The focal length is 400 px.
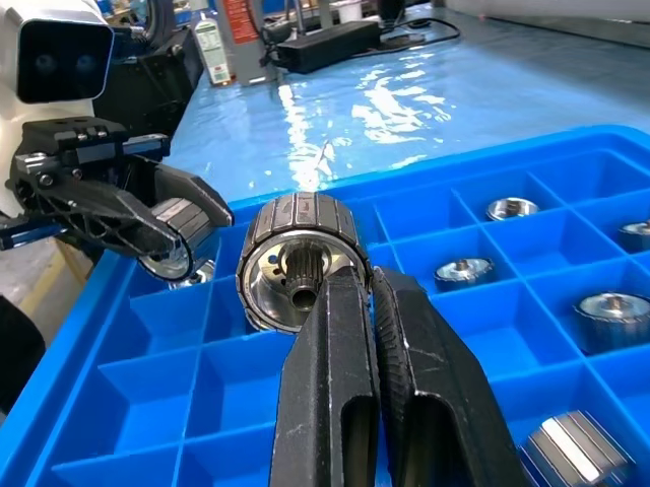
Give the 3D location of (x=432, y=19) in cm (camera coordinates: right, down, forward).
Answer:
(27.4, -54.5, 95.8)

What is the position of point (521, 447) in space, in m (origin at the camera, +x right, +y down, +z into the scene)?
(0.075, 0.076, 0.146)

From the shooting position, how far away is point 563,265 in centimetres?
23.0

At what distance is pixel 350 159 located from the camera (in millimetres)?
437

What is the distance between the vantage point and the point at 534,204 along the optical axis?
0.248 metres

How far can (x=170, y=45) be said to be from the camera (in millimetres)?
937

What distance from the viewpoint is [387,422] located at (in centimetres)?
6.6

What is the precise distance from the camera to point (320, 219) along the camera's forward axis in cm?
11.0

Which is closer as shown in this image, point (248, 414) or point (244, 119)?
point (248, 414)

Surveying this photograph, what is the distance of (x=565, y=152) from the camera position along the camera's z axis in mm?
260

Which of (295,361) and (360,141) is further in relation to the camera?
(360,141)

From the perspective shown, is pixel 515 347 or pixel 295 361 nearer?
pixel 295 361

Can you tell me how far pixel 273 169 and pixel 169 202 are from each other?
0.288m

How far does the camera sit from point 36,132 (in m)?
0.174

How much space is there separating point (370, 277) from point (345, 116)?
48.8 cm

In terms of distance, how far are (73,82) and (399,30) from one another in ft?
3.002

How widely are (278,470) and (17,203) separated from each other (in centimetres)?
19.4

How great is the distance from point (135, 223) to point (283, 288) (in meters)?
0.077

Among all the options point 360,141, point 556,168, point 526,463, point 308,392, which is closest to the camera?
point 308,392

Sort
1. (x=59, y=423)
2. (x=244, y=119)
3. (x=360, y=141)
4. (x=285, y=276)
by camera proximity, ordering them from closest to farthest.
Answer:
(x=285, y=276)
(x=59, y=423)
(x=360, y=141)
(x=244, y=119)

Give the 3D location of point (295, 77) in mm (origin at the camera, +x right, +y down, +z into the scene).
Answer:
(-48, -332, 791)

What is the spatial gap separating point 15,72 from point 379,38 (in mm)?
814

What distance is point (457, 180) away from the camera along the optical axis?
266 millimetres
